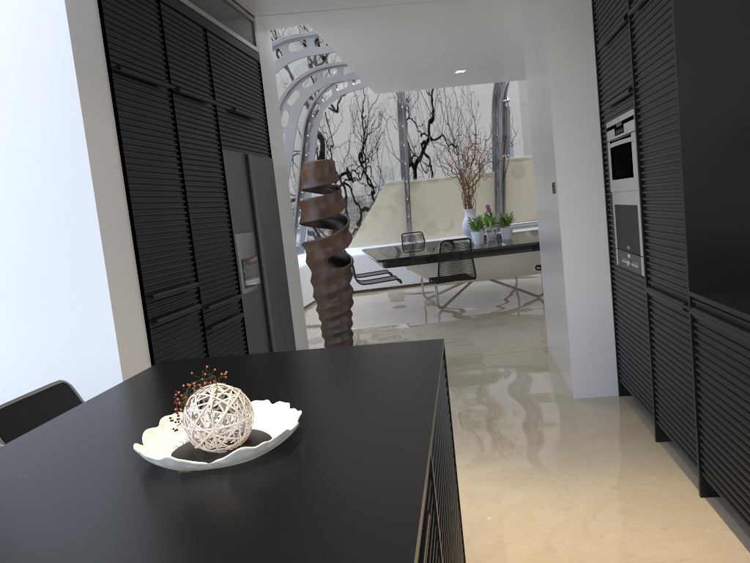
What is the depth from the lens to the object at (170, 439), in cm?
134.3
